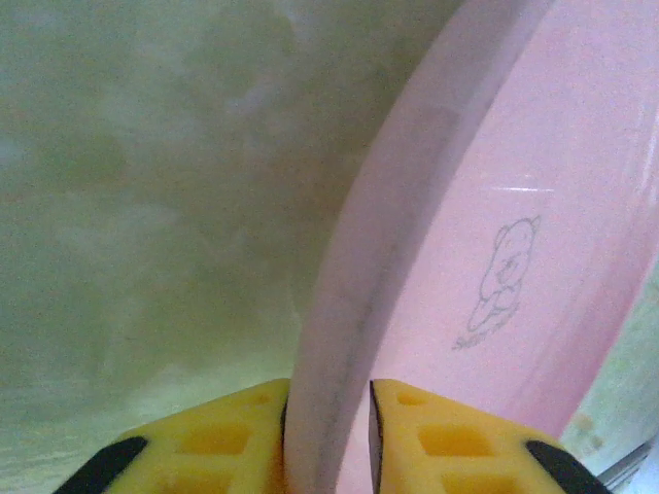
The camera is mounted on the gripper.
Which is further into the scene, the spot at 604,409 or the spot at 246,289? The spot at 604,409.
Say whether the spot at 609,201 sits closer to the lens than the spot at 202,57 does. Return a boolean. False
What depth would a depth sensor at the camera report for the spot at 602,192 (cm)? 15.4 cm.
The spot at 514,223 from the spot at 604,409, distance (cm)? 33.1 cm.
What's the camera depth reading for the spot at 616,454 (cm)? 48.9 cm.
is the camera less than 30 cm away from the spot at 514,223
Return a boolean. True
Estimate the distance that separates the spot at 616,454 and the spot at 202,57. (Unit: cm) 63.0 cm.
